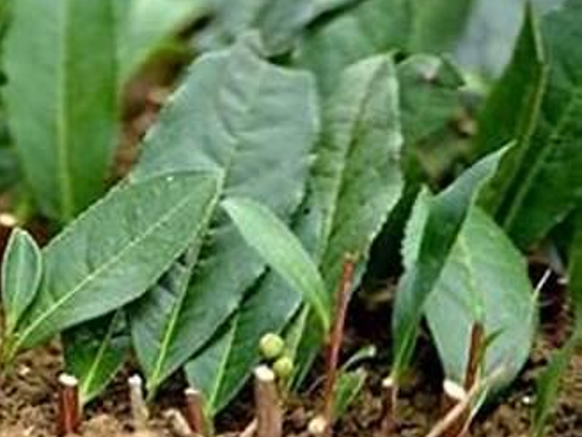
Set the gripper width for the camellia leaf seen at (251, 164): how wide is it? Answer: 4.4 centimeters
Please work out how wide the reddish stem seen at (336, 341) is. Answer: 0.3 centimeters
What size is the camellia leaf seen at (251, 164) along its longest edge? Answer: 9.4 centimeters
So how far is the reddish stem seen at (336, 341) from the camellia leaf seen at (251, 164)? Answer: 6.6 centimeters
